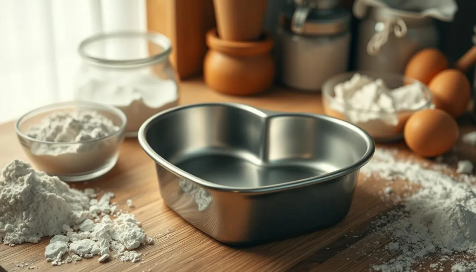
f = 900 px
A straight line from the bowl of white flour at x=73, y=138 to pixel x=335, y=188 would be 10.0 inches long.
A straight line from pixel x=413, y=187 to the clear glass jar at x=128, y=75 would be 12.4 inches long.
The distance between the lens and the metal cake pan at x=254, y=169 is 34.4 inches.
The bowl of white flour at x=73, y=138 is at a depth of 33.4 inches.
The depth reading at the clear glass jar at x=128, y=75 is 37.2 inches.
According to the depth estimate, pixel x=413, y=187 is 33.9 inches from the camera.
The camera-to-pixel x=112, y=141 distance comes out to 33.4 inches.
